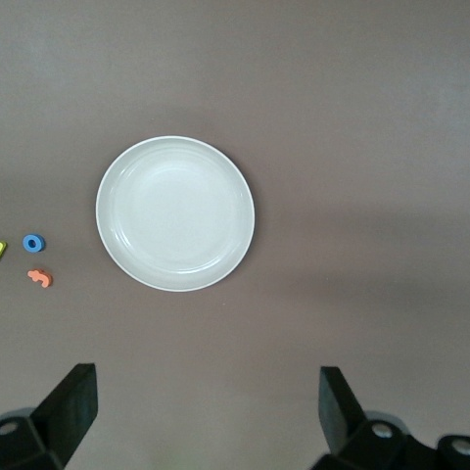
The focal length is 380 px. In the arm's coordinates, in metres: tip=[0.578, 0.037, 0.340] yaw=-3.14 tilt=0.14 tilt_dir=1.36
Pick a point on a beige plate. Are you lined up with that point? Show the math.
Beige plate: at (175, 212)
Spot straight below the gripper: (232, 218)
Error right in the image ≈ -0.073 m
Error up in the image ≈ 0.007 m
Image right, in the arm's axes = (cos(yaw), sin(yaw)) = (cos(-3.14), sin(-3.14)) = (-1.000, -0.002)
Image up, in the arm's axes = (-sin(yaw), cos(yaw)) = (0.002, -1.000)
Move = error right * image right + error up * image up = -0.073 * (-1.000, -0.002) + 0.007 * (0.002, -1.000) = (0.073, -0.007) m
New position = tip + move = (0.578, 0.037) + (0.073, -0.007) = (0.651, 0.030) m
Distance to move = sqrt(0.073^2 + (-0.007)^2) = 0.073 m
Lined up (within 0.02 m)? 0.073 >= 0.02, so no
